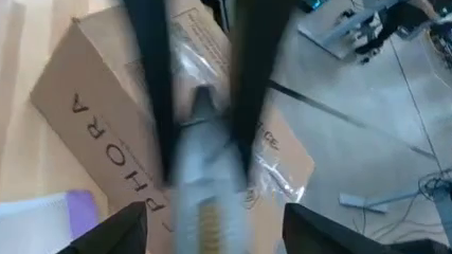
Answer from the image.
Input: Say how far the tool tip is from the cardboard box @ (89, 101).
Output: 22.3 cm
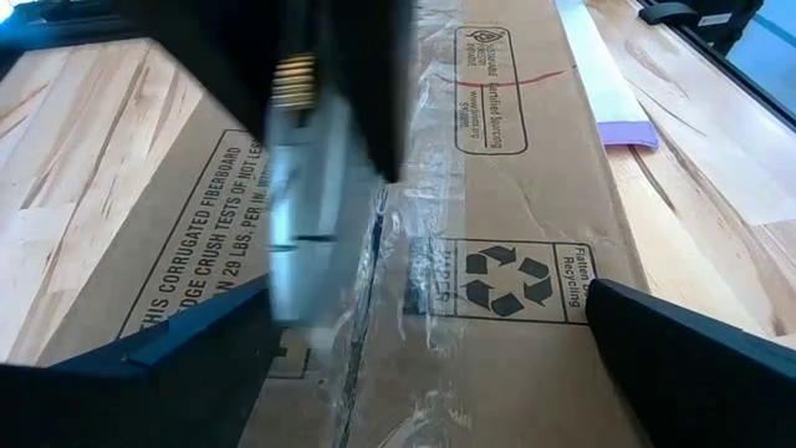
Input: Say how far the tool tip is from the cardboard box @ (445, 360).
Output: 1.6 cm
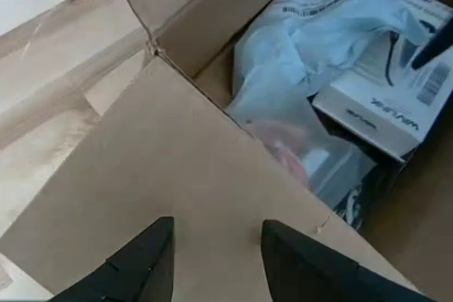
Input: Say how far the tool tip is from the box @ (104, 201).
Output: 3.9 cm
